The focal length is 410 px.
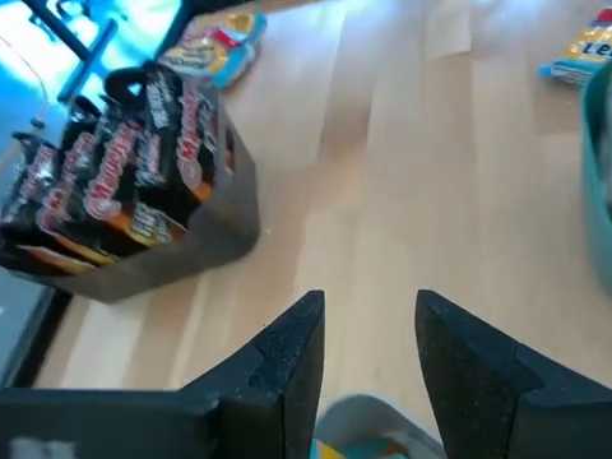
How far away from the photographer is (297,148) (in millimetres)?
406

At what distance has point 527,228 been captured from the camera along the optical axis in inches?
11.09

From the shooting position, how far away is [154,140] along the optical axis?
0.30 meters

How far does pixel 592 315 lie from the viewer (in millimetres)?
240

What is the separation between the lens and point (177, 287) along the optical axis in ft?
1.23

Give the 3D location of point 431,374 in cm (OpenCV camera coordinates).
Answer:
(2.8, 3.2, 9.0)

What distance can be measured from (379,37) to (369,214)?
22.7 cm

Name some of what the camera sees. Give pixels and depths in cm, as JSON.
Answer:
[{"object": "grey tray", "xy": [193, 236], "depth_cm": 31.8}]

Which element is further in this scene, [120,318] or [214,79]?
[214,79]

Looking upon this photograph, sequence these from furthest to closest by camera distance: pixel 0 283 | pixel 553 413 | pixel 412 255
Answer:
pixel 0 283, pixel 412 255, pixel 553 413

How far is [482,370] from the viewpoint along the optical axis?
0.07m

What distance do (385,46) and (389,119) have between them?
10.7cm

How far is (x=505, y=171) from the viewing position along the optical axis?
31.0 cm

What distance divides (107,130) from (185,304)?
0.16 metres

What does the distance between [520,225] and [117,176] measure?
30.7 cm

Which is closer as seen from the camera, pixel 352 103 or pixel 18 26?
pixel 352 103

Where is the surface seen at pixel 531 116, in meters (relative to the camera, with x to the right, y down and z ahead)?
(0.184, -0.092, 0.325)

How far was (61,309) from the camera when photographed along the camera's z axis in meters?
0.41
